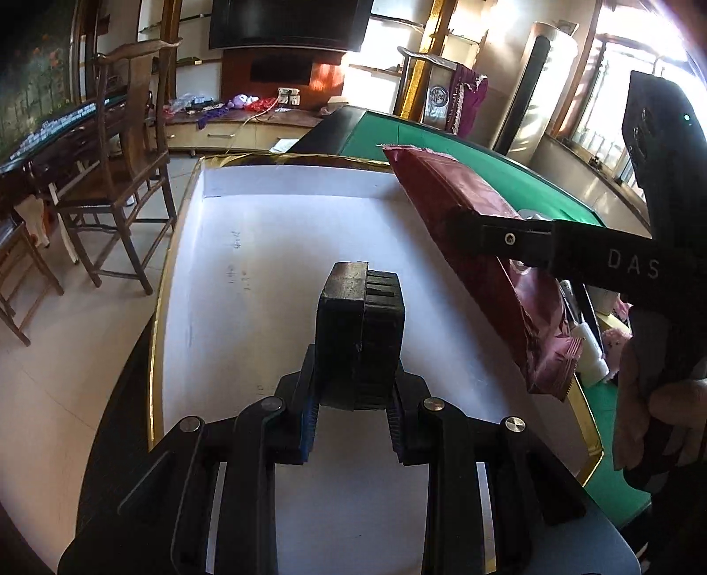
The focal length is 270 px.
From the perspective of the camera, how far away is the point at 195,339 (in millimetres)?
148

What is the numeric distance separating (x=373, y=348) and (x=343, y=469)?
0.081 m

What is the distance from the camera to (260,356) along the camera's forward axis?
150 mm

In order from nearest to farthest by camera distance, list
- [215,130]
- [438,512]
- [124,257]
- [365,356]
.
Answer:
[438,512] < [365,356] < [124,257] < [215,130]

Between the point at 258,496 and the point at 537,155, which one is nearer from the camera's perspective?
the point at 258,496

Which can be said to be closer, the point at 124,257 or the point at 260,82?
the point at 124,257

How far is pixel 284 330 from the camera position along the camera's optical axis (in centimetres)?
16.4

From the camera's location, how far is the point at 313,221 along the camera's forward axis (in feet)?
0.783

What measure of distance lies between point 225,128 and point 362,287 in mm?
2279

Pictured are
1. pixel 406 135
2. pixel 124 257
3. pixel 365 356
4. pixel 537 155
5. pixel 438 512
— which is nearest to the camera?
pixel 438 512

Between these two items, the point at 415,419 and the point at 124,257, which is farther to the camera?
the point at 124,257

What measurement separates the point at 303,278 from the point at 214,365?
3.42 inches

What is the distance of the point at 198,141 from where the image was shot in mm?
1797

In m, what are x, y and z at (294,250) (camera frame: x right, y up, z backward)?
(-0.044, 0.031, -0.211)

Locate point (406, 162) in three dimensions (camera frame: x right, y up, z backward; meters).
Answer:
(0.035, 0.079, -0.154)

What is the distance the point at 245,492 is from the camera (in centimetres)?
4.5

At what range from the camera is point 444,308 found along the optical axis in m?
0.202

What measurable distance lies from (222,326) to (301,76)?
2.365m

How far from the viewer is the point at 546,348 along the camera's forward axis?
12.3cm

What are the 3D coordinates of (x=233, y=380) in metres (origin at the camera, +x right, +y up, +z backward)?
(-0.066, -0.051, -0.137)

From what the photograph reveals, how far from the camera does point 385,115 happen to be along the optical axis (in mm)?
590

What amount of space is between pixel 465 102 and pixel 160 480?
4.531 feet

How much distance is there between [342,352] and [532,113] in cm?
218.5
